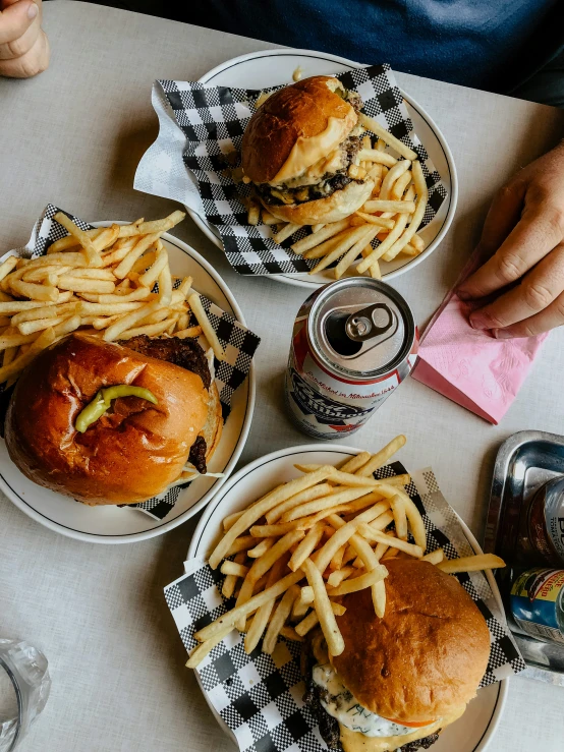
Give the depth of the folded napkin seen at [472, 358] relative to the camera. 66.3 centimetres
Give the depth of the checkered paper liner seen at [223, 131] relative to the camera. 67.7 centimetres
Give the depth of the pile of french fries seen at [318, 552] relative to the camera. 57.1 centimetres
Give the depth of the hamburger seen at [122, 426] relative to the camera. 54.2 centimetres
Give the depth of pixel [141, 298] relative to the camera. 60.2 centimetres
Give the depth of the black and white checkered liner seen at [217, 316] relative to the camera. 62.8 centimetres
